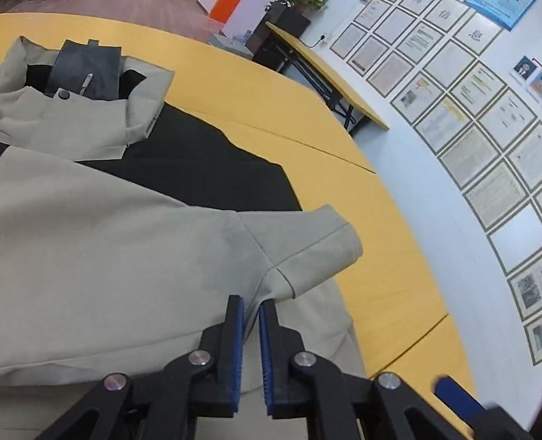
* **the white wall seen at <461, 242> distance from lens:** 44.8 in
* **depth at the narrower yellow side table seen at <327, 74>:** 57.8 in
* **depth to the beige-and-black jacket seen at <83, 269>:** 5.3 in
